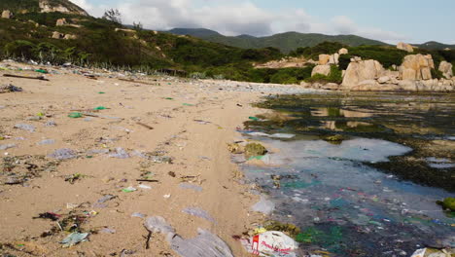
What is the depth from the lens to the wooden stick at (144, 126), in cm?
542.6
